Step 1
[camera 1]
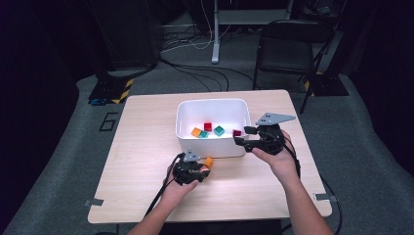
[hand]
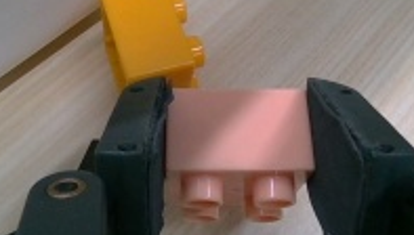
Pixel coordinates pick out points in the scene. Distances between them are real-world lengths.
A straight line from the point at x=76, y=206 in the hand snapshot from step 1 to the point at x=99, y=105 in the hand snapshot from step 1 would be 0.082m long.
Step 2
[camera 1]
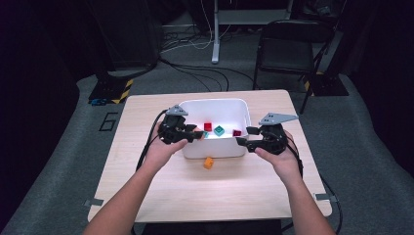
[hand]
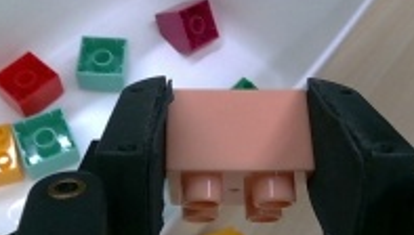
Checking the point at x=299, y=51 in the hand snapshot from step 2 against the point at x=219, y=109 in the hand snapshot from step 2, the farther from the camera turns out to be the point at x=299, y=51 in the hand snapshot from step 2.
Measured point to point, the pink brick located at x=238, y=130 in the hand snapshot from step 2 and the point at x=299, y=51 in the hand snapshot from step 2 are 0.237m apart.
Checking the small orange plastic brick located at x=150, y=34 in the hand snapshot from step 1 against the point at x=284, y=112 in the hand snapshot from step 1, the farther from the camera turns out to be the small orange plastic brick located at x=150, y=34 in the hand snapshot from step 1.
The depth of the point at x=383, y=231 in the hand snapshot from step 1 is 0.076m.
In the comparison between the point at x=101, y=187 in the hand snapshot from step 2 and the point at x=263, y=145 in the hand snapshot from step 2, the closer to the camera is the point at x=101, y=187 in the hand snapshot from step 2.
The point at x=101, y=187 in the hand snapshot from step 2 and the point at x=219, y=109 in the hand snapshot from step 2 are 0.029m apart.
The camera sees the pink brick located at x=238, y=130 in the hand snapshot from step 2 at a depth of 0.091m.
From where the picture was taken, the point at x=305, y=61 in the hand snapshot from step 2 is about 0.310m away.
